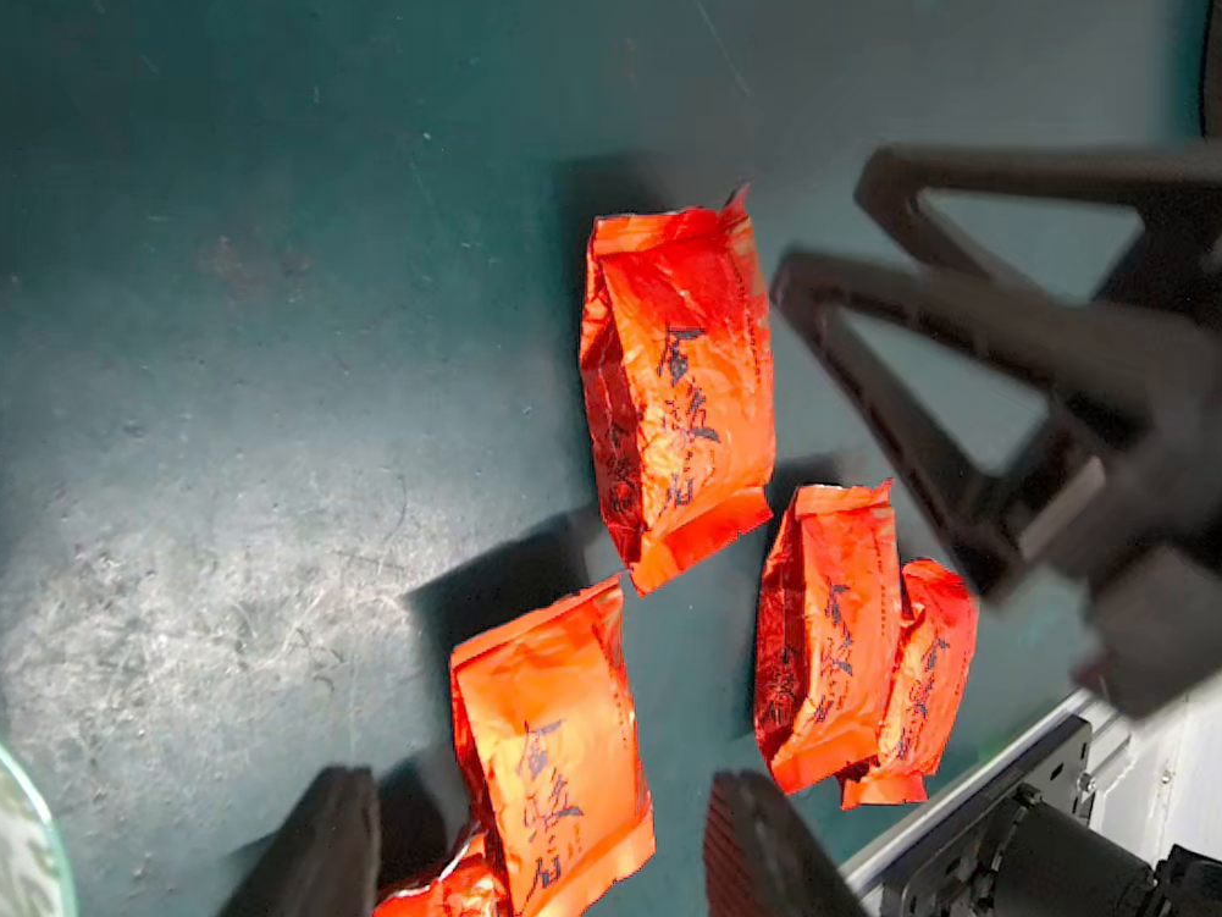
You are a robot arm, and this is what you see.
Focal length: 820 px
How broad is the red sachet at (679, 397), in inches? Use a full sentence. The width across the red sachet at (679, 397) works out to 2.0 in.
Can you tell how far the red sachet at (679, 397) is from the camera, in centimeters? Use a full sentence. The distance from the camera to the red sachet at (679, 397) is 20.1 cm.
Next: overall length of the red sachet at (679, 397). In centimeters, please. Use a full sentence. Measured end to end, the red sachet at (679, 397) is approximately 9.2 cm.
